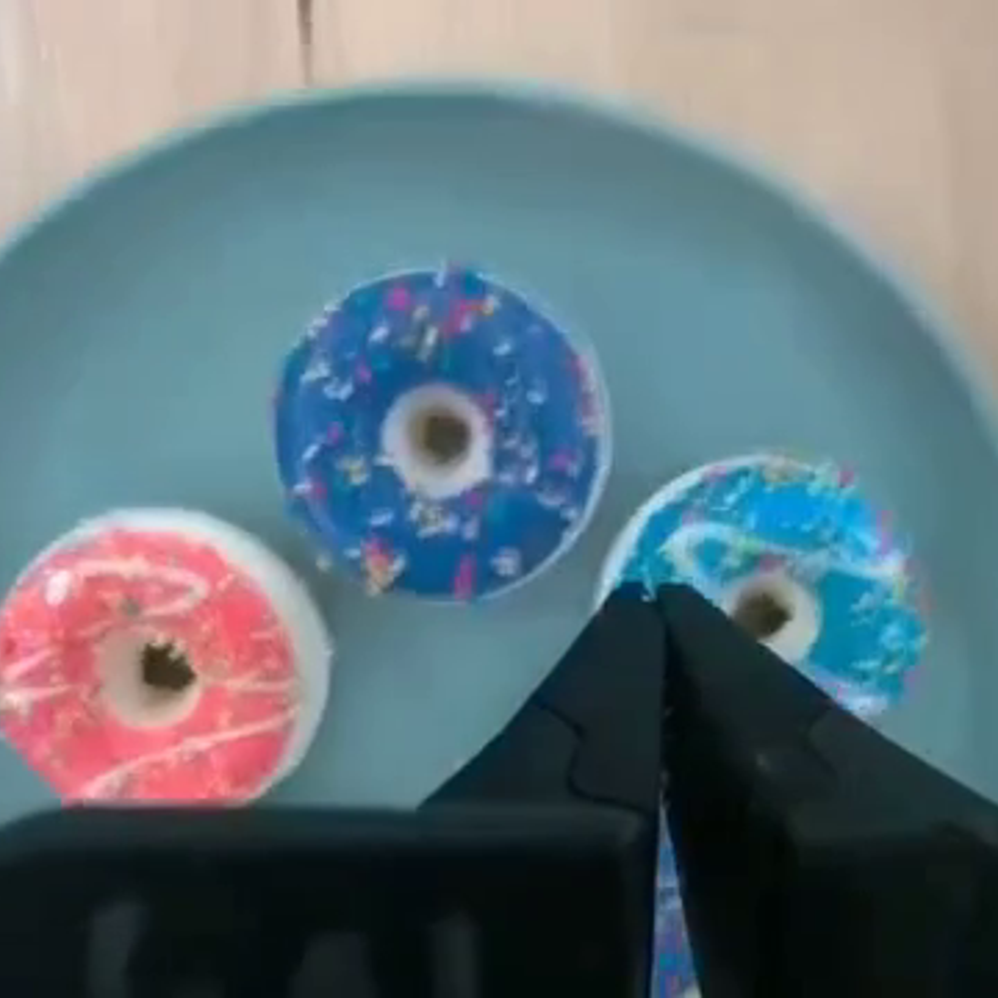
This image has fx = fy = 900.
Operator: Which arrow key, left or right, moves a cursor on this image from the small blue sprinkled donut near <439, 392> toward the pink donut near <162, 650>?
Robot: left
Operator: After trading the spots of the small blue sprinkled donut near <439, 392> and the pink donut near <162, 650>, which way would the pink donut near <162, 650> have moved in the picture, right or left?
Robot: right
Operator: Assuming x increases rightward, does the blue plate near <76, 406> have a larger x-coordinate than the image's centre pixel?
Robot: no
